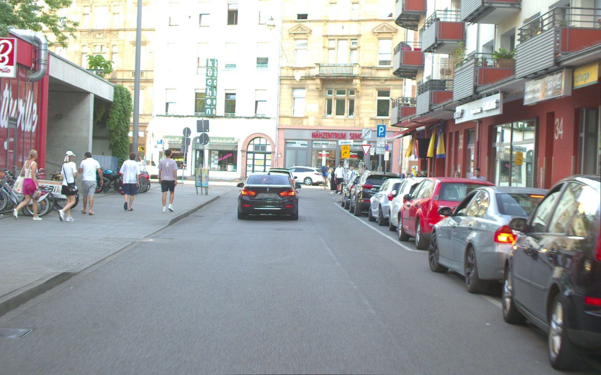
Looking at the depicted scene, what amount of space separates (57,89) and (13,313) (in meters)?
26.2

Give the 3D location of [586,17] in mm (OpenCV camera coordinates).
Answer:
(7407, -4244, 27602)

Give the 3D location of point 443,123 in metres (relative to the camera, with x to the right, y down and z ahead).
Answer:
(6.87, -2.87, 51.01)

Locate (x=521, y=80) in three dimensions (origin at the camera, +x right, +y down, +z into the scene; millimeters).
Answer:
(6100, -2826, 29400)

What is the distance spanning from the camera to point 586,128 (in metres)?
27.5

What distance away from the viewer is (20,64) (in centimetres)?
2732

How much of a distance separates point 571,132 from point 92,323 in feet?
68.1

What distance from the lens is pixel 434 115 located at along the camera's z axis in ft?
160

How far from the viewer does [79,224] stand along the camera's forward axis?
82.4 feet

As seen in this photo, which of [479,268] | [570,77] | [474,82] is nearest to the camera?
[479,268]

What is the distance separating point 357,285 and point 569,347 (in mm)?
5818

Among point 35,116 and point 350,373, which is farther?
point 35,116

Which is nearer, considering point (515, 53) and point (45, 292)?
point (45, 292)

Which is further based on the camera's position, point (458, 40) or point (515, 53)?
point (458, 40)

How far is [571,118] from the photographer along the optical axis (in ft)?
94.8

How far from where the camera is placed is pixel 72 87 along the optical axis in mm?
44989

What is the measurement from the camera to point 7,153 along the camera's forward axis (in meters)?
30.6

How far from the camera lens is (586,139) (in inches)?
1085

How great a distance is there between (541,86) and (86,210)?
13.1m

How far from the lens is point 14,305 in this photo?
36.5 feet

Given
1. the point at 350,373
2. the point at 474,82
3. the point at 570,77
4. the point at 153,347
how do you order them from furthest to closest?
the point at 474,82
the point at 570,77
the point at 153,347
the point at 350,373

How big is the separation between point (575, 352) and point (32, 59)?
2712cm

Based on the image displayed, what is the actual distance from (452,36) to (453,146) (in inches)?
259
